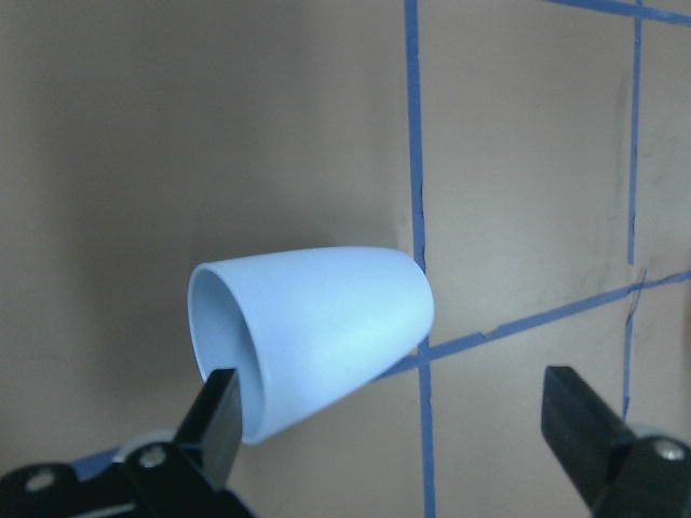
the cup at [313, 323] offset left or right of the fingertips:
3 centimetres left
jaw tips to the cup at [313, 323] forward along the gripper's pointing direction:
5 centimetres
